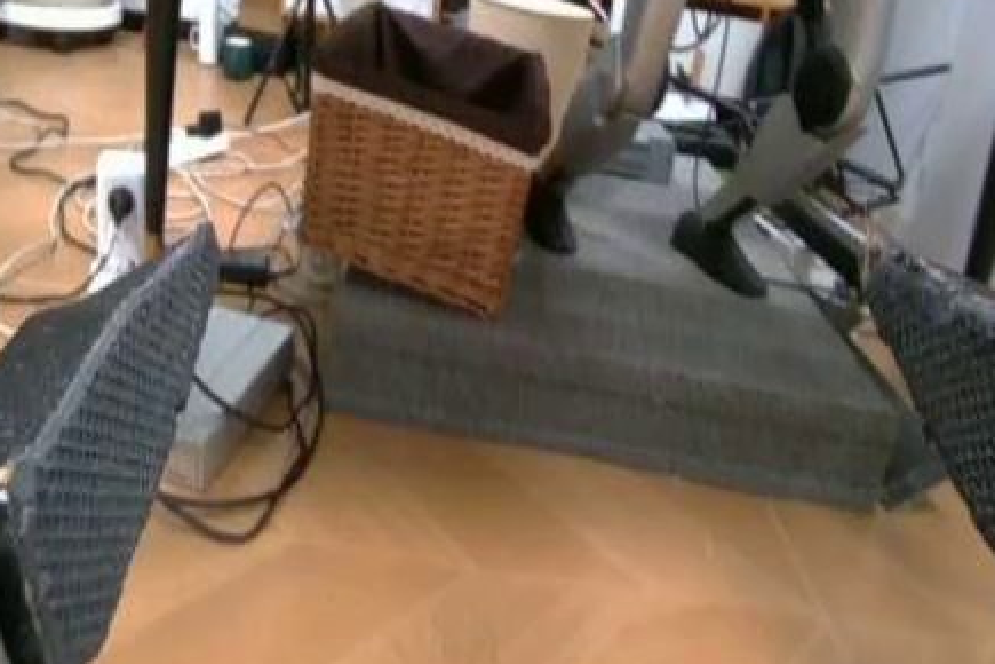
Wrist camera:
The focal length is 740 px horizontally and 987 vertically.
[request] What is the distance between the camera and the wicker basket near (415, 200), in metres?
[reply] 0.992 metres
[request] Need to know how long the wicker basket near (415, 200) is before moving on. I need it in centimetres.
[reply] 28.9 centimetres
